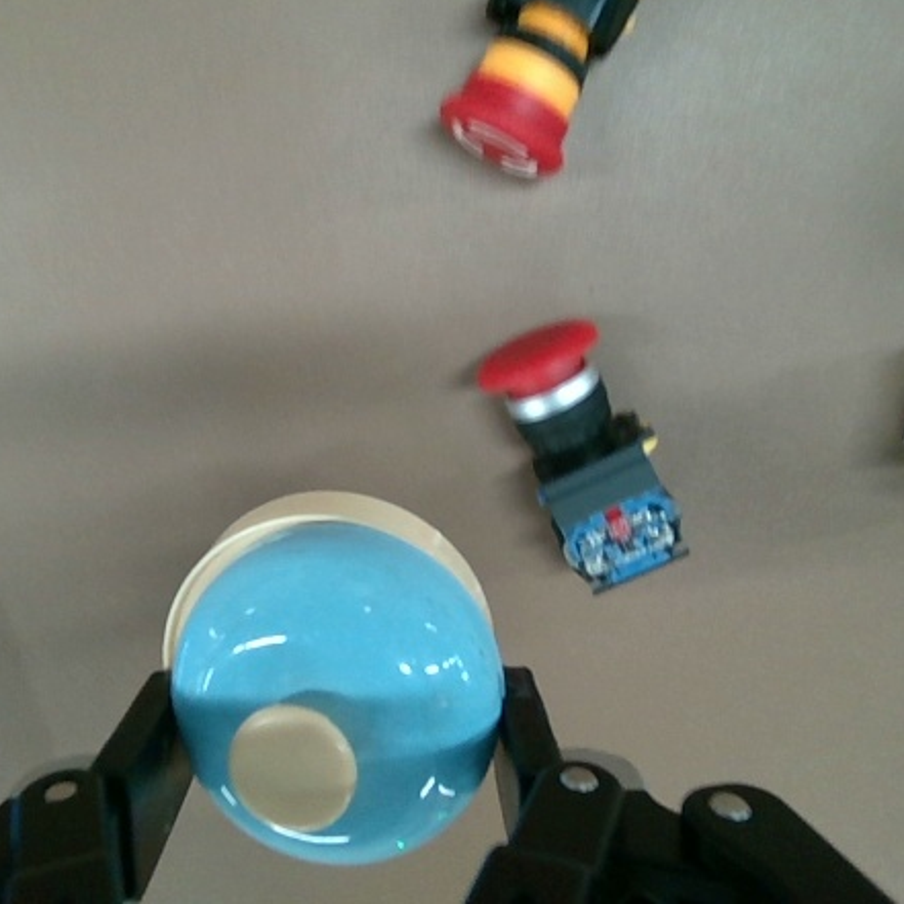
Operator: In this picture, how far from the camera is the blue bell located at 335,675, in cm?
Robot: 12 cm
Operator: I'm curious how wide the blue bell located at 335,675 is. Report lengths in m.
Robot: 0.05 m
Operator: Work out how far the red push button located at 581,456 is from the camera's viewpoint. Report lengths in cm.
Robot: 23 cm
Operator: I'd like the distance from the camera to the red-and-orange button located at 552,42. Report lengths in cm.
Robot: 21 cm
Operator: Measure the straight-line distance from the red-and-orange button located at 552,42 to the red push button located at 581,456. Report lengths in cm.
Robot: 11 cm
